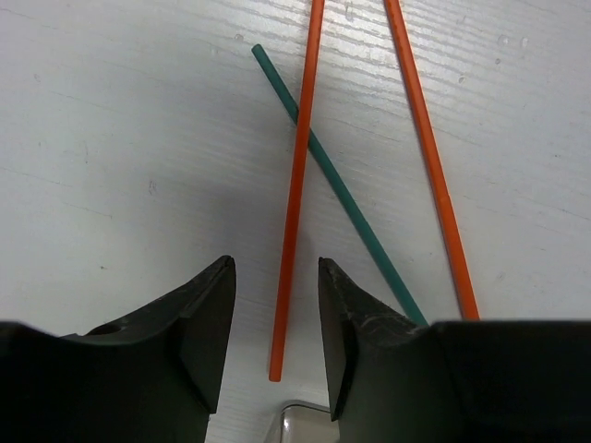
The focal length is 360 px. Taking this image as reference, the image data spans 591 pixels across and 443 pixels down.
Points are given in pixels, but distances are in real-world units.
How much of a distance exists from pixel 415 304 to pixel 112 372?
0.155 meters

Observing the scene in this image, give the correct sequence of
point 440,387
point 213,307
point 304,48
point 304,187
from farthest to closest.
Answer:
point 304,187 > point 304,48 > point 213,307 > point 440,387

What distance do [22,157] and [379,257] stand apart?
0.166 m

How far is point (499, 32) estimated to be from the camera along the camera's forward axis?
0.132 m

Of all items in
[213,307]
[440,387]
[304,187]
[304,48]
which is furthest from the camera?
[304,187]

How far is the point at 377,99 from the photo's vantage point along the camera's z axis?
14.3 cm

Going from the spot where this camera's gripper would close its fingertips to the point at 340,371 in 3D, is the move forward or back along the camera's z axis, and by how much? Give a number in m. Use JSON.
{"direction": "back", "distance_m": 0.068}

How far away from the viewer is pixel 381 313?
8.7 centimetres

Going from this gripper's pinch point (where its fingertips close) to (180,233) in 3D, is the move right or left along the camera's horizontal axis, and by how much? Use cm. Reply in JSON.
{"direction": "left", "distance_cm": 4.5}

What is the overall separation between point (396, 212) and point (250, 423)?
0.501ft

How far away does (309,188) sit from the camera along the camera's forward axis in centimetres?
15.8

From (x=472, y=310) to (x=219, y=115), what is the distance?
14.9 cm

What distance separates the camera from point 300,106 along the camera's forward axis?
14.3 centimetres

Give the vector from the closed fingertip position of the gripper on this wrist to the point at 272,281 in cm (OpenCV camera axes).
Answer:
(-0.2, 1.1, 2.8)

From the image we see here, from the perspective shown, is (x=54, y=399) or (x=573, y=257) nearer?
(x=54, y=399)

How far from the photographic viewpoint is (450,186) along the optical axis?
155mm

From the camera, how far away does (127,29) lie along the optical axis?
13.7 cm

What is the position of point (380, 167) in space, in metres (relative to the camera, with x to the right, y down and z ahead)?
(0.039, -0.024, 0.154)

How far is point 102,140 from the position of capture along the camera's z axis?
15.4 centimetres

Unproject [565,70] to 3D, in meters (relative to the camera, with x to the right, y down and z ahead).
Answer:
(0.105, -0.059, 0.136)

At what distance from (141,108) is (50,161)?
50 mm

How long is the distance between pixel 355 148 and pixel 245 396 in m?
0.151

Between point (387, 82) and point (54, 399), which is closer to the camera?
point (54, 399)

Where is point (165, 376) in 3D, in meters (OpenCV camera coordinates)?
(-0.023, 0.028, 0.067)

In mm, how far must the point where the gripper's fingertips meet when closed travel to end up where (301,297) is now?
38

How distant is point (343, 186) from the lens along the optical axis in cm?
15.6

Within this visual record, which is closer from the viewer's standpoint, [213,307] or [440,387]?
[440,387]
